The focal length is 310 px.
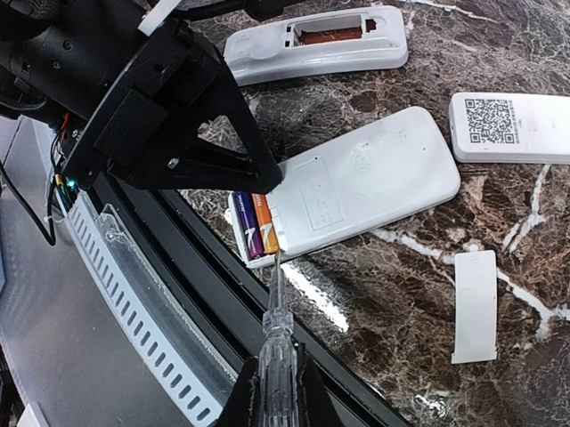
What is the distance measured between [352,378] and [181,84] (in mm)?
171

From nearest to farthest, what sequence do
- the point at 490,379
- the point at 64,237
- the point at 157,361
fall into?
the point at 490,379 → the point at 157,361 → the point at 64,237

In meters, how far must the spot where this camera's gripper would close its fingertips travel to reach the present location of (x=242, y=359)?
0.10

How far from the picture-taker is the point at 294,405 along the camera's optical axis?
6.5cm

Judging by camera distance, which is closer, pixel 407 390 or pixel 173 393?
pixel 407 390

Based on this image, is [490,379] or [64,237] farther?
[64,237]

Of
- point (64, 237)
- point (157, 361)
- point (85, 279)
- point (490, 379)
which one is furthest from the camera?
point (64, 237)

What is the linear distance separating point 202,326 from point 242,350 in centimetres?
3.4

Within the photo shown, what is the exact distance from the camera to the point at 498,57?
0.14m

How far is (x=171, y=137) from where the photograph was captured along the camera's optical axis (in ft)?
0.39

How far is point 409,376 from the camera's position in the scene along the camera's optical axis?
0.14 m

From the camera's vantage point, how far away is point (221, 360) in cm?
18.8

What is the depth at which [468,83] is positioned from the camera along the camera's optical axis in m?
0.15

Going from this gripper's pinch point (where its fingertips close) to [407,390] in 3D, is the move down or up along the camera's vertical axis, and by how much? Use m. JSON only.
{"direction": "down", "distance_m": 0.049}

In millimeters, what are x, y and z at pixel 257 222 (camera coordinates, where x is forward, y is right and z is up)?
(177, -11, -5)

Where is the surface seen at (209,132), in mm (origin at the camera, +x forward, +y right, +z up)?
(220, -50, 61)

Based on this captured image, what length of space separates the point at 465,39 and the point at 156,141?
0.649 feet

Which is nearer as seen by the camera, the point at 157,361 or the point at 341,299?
the point at 341,299

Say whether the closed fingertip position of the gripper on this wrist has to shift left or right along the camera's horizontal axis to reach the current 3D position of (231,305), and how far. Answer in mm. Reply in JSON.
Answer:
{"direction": "left", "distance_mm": 30}

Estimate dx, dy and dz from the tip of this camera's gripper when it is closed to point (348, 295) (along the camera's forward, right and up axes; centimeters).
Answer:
(7.2, 4.0, 0.6)

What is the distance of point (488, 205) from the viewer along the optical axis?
0.14 m

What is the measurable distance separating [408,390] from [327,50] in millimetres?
209

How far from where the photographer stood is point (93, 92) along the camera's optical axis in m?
0.10

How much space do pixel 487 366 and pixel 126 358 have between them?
0.27 metres

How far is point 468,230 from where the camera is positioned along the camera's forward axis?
144mm

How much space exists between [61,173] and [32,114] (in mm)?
86

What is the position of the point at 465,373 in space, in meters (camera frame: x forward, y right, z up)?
(0.131, 0.105, -0.088)
